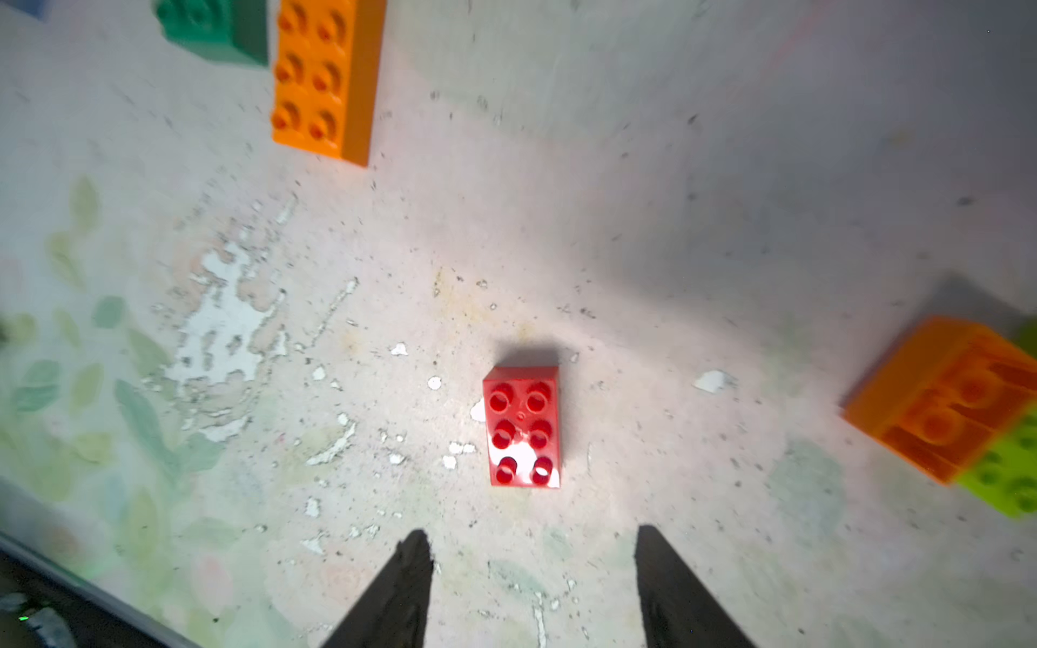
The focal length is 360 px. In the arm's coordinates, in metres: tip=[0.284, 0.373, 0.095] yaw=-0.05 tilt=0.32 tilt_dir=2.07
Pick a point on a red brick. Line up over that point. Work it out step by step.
Red brick: pixel (522, 427)
Going straight down, the gripper lands at: (549, 436)
Offset right in the image: about -0.012 m
Offset up in the image: about 0.001 m
Image right, in the arm's axes = (cos(yaw), sin(yaw)) = (cos(-0.05), sin(-0.05)) = (0.999, -0.050)
Image up, in the arm's axes = (-sin(yaw), cos(yaw)) = (0.050, 0.999)
Move = offset right * image right + offset up * image up = -0.012 * (0.999, -0.050) + 0.001 * (0.050, 0.999) = (-0.012, 0.002) m
Target = tip + move = (0.284, 0.373) + (-0.012, 0.002) = (0.272, 0.375) m
Distance to move = sqrt((-0.012)^2 + 0.002^2) = 0.012 m
Lined up already (within 0.02 m)? 0.012 < 0.02, so yes
